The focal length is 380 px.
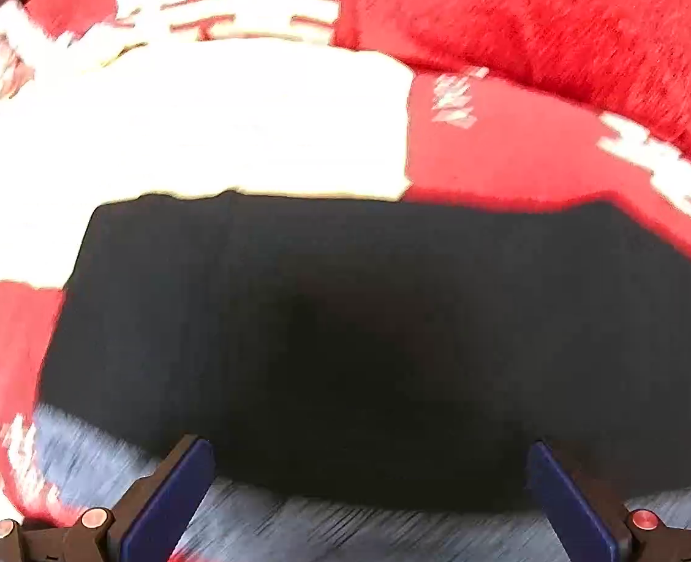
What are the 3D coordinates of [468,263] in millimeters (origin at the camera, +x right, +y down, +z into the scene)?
(63, -10, 186)

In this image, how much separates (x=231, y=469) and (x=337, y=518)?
0.167 feet

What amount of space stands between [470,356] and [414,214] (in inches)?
3.35

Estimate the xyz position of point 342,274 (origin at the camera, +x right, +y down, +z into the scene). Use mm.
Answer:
(-1, -3, 187)

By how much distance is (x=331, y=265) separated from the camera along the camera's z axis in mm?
190

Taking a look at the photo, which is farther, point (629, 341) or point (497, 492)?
point (629, 341)

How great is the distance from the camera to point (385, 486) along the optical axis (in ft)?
0.456

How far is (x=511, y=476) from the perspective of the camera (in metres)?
0.135

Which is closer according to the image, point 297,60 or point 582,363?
point 582,363

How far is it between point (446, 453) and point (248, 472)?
86 millimetres

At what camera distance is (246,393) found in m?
0.161

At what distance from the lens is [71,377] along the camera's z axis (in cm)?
17.1

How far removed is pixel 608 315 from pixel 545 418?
0.072 meters

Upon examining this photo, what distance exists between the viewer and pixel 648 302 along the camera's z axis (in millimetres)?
171

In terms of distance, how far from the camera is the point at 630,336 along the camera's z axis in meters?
0.162

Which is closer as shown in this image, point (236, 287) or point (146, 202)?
point (236, 287)

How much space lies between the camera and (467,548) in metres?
0.126
